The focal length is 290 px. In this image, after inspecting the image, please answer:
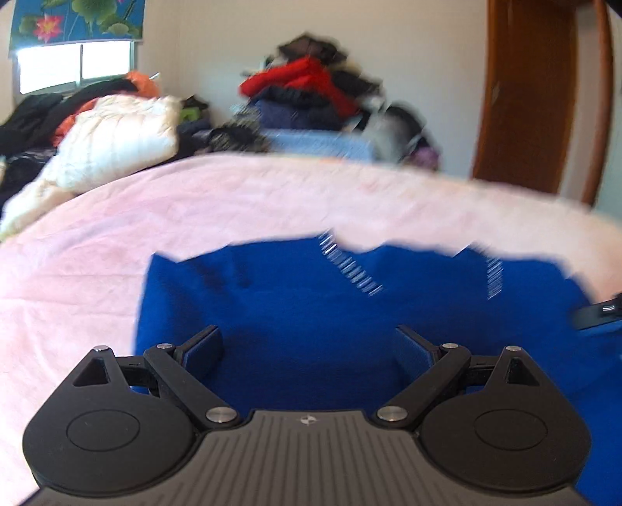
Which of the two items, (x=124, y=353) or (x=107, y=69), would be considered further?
(x=107, y=69)

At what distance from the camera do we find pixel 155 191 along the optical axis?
39.3 cm

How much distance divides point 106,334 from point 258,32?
2.530 m

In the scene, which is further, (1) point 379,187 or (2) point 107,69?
(2) point 107,69

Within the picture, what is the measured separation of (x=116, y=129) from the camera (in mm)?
487

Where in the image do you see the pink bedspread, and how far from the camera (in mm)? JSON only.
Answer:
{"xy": [194, 210], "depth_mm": 346}

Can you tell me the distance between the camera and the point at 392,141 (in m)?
1.636

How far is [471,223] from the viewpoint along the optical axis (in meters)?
0.365

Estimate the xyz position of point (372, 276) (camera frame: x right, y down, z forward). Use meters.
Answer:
(0.053, 0.015, 0.237)

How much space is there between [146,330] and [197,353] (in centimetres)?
7.8

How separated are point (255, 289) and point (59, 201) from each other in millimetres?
512

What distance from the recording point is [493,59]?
147.2 cm

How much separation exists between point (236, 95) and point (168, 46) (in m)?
0.886

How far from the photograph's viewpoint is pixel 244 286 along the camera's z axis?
0.733 feet

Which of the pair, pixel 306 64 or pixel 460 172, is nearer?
pixel 306 64

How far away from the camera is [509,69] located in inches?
57.79

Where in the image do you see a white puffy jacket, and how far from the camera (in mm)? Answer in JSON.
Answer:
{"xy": [121, 144], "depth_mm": 479}

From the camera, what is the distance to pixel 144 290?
7.78 inches

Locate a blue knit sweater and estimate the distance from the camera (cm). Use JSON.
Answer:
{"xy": [350, 311], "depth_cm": 20.2}

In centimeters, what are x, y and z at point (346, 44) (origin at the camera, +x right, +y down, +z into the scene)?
(28.9, -158.7, 174.6)

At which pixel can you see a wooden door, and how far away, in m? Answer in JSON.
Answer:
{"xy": [525, 93], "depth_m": 1.524}
